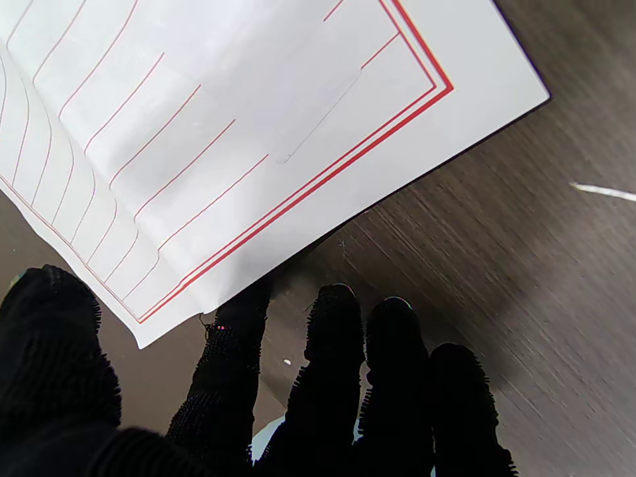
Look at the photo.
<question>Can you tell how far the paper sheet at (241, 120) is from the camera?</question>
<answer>12.1 centimetres</answer>
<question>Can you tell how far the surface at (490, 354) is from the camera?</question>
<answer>13.1 centimetres</answer>
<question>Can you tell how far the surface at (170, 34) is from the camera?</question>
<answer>11.4 centimetres</answer>
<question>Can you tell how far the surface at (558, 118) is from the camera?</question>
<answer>9.2 centimetres</answer>
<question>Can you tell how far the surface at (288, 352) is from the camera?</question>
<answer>17.5 centimetres</answer>
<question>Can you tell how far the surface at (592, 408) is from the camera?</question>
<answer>12.6 centimetres</answer>
